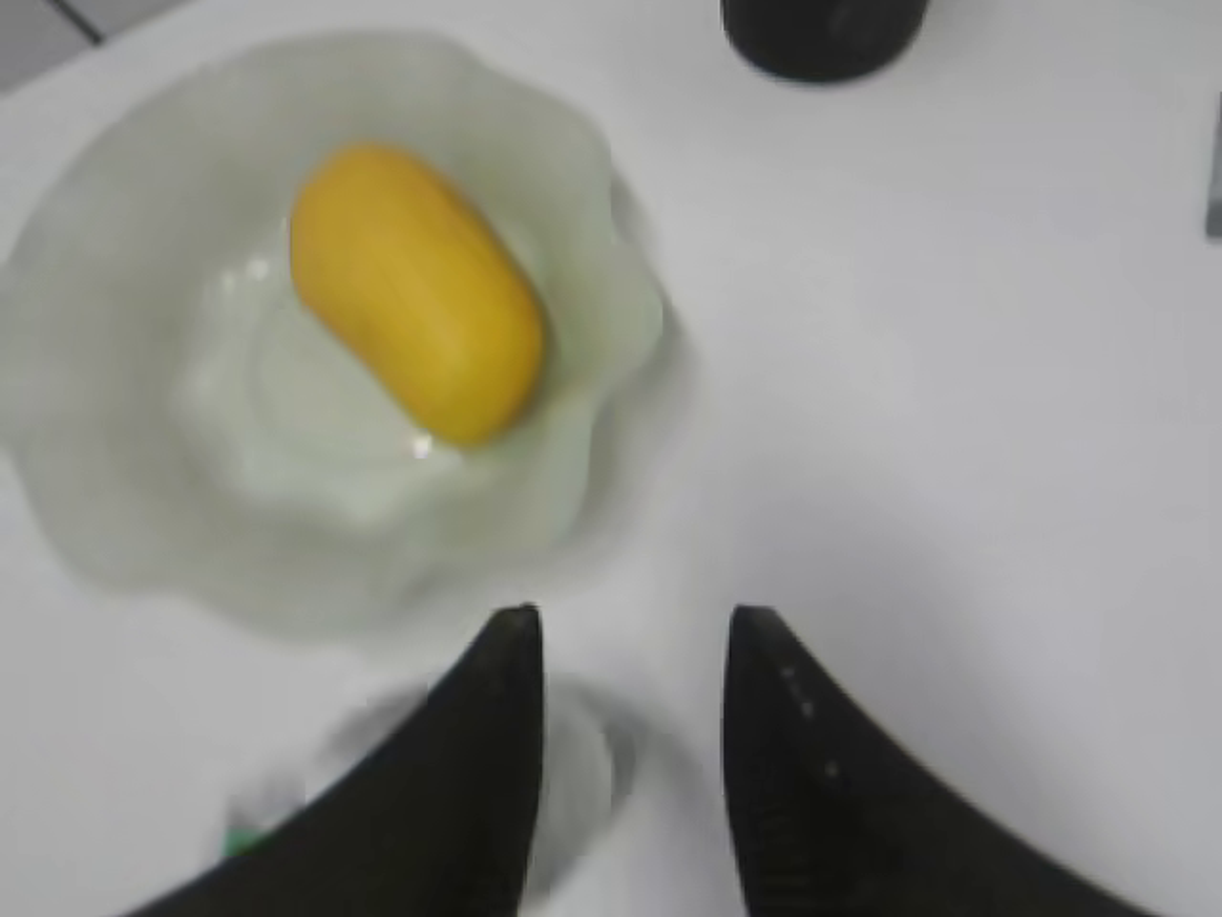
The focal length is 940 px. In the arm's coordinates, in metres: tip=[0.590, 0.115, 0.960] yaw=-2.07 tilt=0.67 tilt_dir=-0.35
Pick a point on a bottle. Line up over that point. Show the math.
Bottle: at (799, 39)
Where the gripper would land: (684, 691)
Gap right in the image ≈ 0.044 m
Gap up in the image ≈ 0.226 m
Image right, in the arm's axes = (cos(yaw), sin(yaw)) = (cos(-2.07), sin(-2.07)) = (-0.479, -0.878)
Image up, in the arm's axes = (-sin(yaw), cos(yaw)) = (0.878, -0.479)
Move = gap right · image right + gap up · image up = 0.044 · (-0.479, -0.878) + 0.226 · (0.878, -0.479) = (0.177, -0.147) m
Target = tip + move = (0.590, 0.115) + (0.177, -0.147) = (0.767, -0.032) m
Length of the move = √(0.177² + (-0.147)²) = 0.230 m
Lined up to begin with (within 0.02 m)? 0.230 ≥ 0.02, so no
